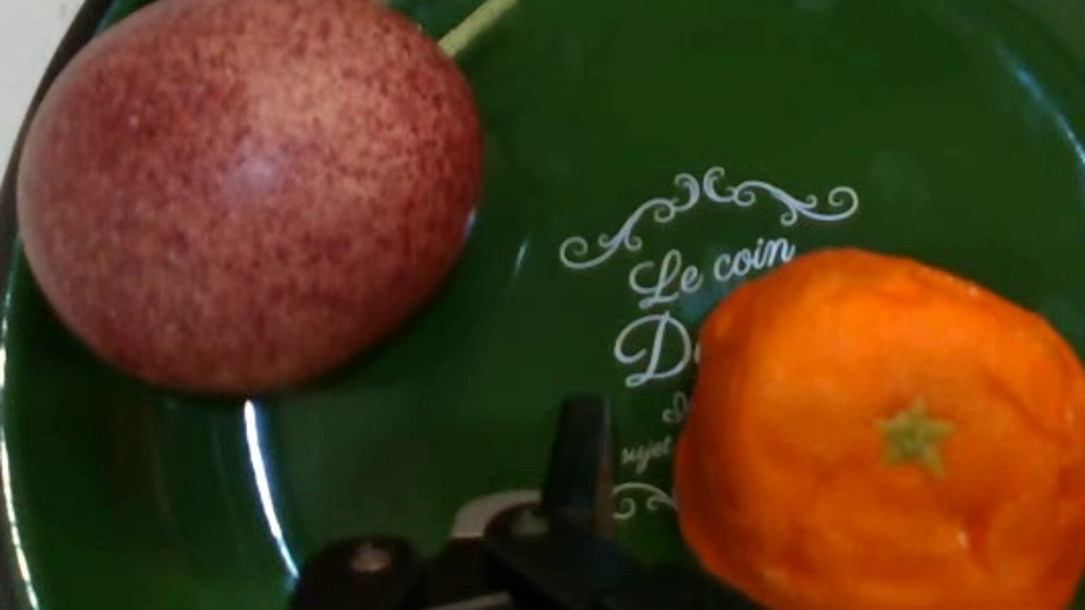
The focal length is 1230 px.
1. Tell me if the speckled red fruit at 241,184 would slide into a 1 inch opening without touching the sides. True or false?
false
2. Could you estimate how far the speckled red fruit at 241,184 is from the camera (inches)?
Looks like 6.4 inches.
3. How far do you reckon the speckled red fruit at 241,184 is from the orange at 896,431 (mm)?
~94 millimetres
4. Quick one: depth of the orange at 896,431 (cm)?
16.9 centimetres.
